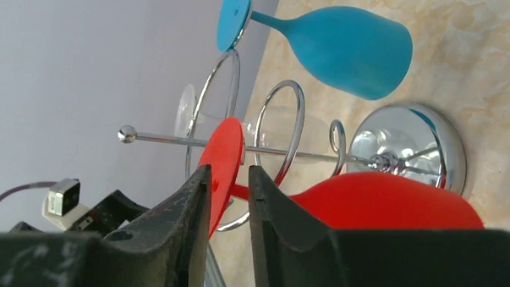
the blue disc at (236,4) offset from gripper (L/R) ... 2 mm right
